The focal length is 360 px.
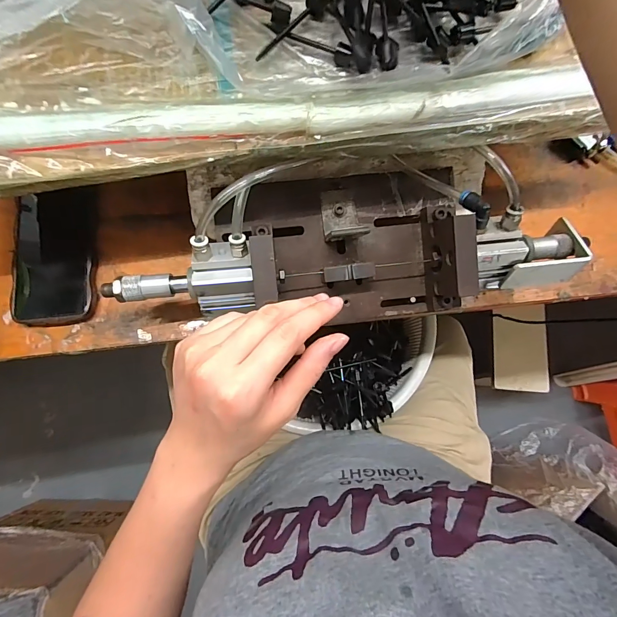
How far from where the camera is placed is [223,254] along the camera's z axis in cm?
31.2

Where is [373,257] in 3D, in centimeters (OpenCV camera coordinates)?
(6.8, -5.3, 37.6)

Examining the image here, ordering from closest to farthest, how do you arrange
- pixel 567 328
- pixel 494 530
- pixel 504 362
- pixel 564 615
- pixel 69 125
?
pixel 564 615
pixel 494 530
pixel 69 125
pixel 504 362
pixel 567 328

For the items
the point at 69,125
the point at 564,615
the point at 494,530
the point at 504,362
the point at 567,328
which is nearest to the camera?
the point at 564,615

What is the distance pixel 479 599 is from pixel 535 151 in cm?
49.1

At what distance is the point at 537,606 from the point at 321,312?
0.577ft

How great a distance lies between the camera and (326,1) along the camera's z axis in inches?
11.72

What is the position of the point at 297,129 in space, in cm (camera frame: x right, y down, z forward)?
(-0.8, -13.7, 27.6)

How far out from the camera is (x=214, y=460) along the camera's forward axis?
8.43 inches

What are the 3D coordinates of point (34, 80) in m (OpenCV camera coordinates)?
(-0.218, -0.181, 0.286)

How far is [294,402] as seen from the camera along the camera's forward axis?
213 millimetres

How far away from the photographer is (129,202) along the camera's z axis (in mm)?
429

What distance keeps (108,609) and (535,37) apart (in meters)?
0.528

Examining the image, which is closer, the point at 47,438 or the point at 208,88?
the point at 208,88

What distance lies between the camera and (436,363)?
1.887ft

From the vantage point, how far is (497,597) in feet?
0.552

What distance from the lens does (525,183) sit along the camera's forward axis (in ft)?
1.466

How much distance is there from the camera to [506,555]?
195mm

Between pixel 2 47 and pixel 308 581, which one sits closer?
pixel 308 581

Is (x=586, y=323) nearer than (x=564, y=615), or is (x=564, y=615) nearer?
(x=564, y=615)

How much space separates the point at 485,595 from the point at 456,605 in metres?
0.014

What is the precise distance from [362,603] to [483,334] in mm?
916

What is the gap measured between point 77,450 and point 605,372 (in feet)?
5.136
